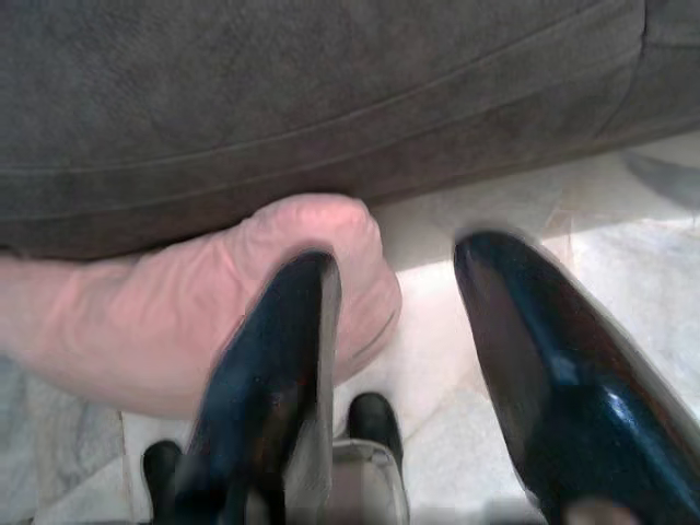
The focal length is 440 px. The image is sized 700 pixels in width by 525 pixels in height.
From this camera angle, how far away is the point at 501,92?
0.304m

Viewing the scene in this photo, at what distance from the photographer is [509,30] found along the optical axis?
265 millimetres

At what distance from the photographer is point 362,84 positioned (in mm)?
280

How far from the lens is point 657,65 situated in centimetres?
30.2

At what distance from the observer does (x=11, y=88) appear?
0.871 ft

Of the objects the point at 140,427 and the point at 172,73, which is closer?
the point at 172,73

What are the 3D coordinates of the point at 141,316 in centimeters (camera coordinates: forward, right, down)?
(38.7, -18.5, 5.5)

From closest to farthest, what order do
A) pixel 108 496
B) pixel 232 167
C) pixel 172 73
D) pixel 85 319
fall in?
pixel 172 73, pixel 232 167, pixel 85 319, pixel 108 496

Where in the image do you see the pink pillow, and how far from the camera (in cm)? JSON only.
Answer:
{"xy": [165, 317], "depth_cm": 38.6}

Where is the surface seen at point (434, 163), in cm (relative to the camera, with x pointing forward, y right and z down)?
(38.4, 7.4, -8.0)

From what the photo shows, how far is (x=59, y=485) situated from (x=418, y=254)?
64.1 centimetres

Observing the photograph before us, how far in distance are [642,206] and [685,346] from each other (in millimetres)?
193

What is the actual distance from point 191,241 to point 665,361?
0.603m

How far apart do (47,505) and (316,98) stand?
744 mm

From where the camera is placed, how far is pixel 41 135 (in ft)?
0.927

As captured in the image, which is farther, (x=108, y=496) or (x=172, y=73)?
(x=108, y=496)

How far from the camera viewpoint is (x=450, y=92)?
11.64 inches

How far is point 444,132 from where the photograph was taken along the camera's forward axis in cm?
34.0
